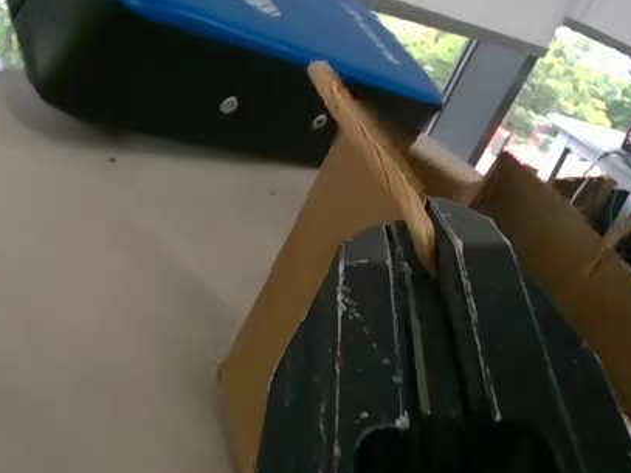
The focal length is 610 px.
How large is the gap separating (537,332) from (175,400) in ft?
0.778

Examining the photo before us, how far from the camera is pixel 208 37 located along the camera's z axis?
382 mm

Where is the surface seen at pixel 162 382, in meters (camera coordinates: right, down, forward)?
(-0.068, 0.064, 0.282)

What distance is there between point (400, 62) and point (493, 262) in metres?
0.514

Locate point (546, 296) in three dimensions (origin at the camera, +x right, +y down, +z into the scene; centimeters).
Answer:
(2.5, 0.7, 6.7)

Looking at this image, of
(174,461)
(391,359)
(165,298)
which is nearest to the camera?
(391,359)

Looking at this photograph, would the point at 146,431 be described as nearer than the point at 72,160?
Yes

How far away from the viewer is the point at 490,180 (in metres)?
0.260

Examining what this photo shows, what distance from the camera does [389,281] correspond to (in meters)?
0.070

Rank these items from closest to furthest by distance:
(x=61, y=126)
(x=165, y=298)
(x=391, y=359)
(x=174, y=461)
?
(x=391, y=359) < (x=174, y=461) < (x=165, y=298) < (x=61, y=126)

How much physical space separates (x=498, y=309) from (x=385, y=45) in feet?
1.735

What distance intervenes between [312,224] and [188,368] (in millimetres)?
115

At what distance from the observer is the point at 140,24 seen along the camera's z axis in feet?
1.167

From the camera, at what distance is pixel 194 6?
372 millimetres

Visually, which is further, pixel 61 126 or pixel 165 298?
pixel 61 126

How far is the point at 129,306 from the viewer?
31.1cm

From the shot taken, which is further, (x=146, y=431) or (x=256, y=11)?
(x=256, y=11)

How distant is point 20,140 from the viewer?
1.256 feet

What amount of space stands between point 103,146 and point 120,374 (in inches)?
7.64

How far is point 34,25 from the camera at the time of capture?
15.55 inches

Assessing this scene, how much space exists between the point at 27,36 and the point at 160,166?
0.119 meters

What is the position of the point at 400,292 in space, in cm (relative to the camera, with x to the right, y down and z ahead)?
(1.0, 0.6, 7.0)

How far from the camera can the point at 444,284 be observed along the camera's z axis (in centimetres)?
7.1
